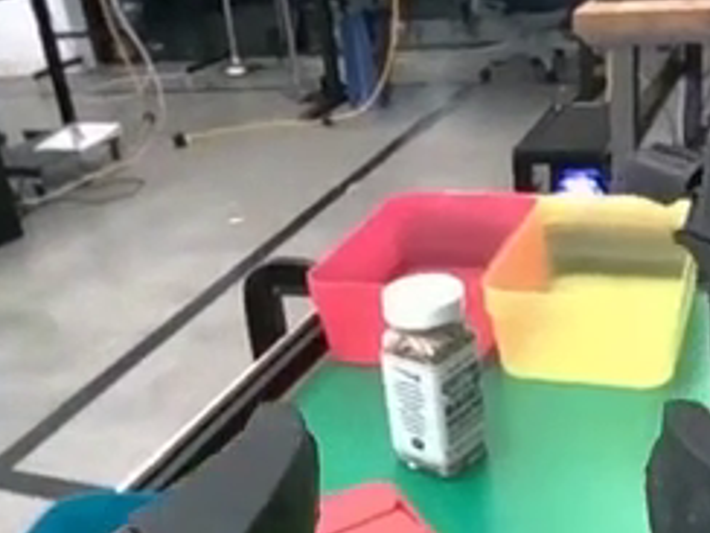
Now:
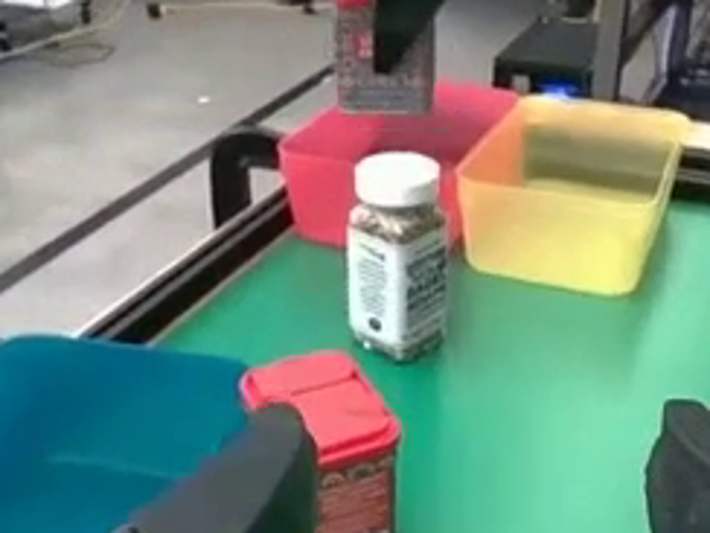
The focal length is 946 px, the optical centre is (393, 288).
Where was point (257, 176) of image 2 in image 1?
[290, 303]
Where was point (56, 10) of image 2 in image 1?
[86, 150]
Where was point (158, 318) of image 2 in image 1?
[205, 458]
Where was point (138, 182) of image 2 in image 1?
[177, 307]
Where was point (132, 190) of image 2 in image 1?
[172, 317]
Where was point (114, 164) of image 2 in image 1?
[154, 293]
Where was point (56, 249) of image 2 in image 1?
[104, 382]
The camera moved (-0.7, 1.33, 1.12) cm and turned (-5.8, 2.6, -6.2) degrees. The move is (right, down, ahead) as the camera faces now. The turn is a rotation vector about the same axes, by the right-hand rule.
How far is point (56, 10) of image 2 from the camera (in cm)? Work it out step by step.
Same point in image 1: (86, 150)
Lens distortion: small
Corrected for the turn = (86, 150) rotated by (5.8, -2.6, 6.2) degrees = (53, 11)
Shift in x = 53 - 56 = -3 px, too small to triangulate
Depth ~ 397.2 cm
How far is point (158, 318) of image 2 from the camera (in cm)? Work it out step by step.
Same point in image 1: (205, 458)
Lens distortion: small
Corrected for the turn = (205, 458) rotated by (5.8, -2.6, 6.2) degrees = (150, 339)
Shift in y = 339 - 318 = 21 px
Pixels from centre = 339 - 288 = 51 px
Depth = (focal length * move down - pixels from centre * move ahead) / shift = (946 * 1.33 - 51 * 1.12) / 21 = (1258.18 - 57.12) / 21 = 1201.06 / 21 = 57.2 cm
